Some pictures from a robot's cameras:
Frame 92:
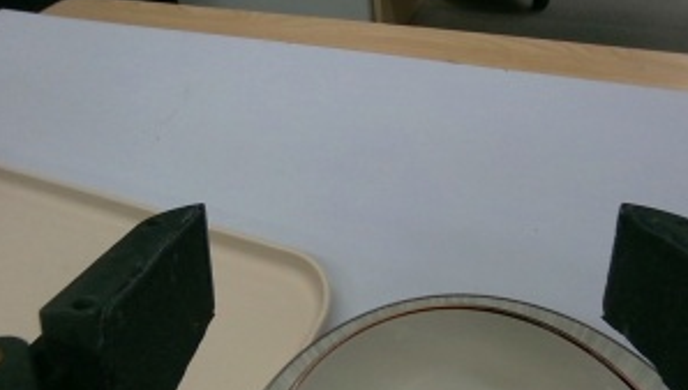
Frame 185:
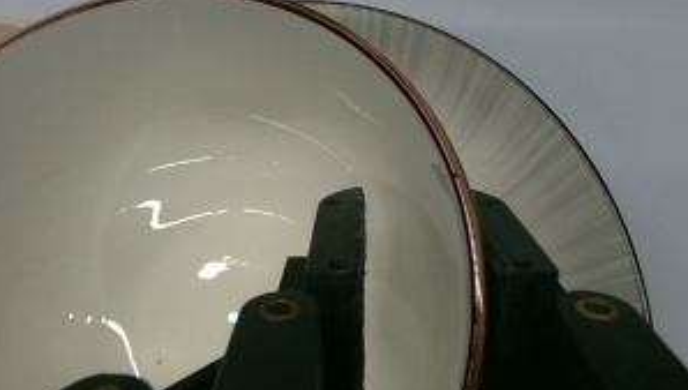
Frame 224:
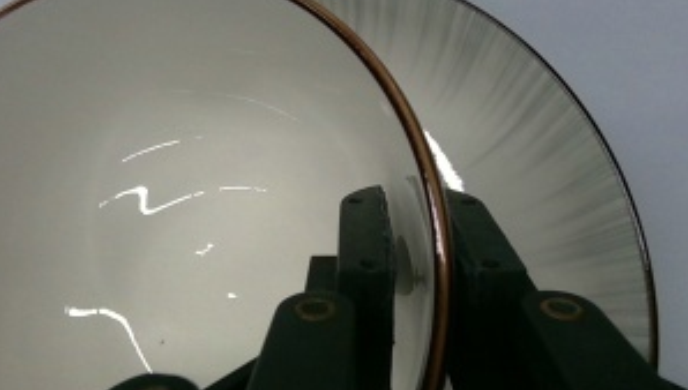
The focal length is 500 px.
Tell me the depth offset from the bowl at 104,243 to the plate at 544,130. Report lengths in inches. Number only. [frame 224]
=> -0.9
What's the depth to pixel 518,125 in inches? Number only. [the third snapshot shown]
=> 4.8
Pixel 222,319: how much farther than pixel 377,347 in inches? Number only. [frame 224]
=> 2.7
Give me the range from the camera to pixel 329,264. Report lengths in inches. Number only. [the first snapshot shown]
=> 10.7
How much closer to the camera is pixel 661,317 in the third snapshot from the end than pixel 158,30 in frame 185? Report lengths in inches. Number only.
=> 0.9
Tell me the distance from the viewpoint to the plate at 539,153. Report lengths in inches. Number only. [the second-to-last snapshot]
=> 4.9
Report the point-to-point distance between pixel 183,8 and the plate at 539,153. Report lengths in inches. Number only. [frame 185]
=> 3.5
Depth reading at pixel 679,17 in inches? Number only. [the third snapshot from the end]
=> 59.6
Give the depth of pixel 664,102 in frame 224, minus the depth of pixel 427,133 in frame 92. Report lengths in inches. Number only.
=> -8.5
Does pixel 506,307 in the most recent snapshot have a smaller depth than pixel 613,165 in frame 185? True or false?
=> True.
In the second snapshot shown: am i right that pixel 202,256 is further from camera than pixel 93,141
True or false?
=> True.
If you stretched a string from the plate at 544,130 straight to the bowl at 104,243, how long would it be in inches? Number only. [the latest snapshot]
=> 4.7
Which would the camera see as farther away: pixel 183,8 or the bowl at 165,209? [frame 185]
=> bowl at 165,209
